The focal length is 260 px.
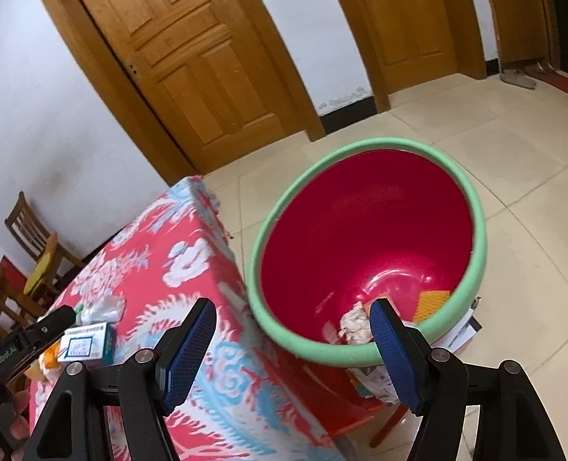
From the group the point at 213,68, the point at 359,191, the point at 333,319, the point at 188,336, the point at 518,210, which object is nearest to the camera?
the point at 188,336

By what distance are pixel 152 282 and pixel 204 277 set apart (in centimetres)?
9.2

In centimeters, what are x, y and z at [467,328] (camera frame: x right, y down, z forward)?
(29.8, 16.1, 33.7)

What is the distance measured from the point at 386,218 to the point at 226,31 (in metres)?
1.441

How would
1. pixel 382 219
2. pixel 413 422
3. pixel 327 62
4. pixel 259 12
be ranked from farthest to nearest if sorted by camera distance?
pixel 327 62 > pixel 259 12 > pixel 413 422 > pixel 382 219

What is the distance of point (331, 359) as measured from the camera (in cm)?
17.5

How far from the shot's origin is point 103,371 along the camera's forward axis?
66mm

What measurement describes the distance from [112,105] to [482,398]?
5.372ft

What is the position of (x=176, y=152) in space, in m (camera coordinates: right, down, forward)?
(-0.703, -0.509, 1.589)

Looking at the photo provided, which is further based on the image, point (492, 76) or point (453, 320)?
point (492, 76)

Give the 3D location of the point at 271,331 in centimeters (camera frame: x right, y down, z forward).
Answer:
(-1.1, 8.5, 21.3)

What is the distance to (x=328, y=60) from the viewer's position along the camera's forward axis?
117.3 centimetres

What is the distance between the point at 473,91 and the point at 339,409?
184.3cm

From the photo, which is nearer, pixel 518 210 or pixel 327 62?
pixel 518 210

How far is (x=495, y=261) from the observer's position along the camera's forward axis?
60.9 centimetres

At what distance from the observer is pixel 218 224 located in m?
0.446

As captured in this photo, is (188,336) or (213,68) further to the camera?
(213,68)

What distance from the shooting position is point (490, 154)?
2.828 ft

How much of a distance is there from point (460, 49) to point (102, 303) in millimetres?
2219

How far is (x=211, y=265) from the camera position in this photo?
0.262 meters

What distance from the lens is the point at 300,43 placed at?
109.4 centimetres

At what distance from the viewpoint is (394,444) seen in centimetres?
43.6

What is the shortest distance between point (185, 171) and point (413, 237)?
1.549 meters
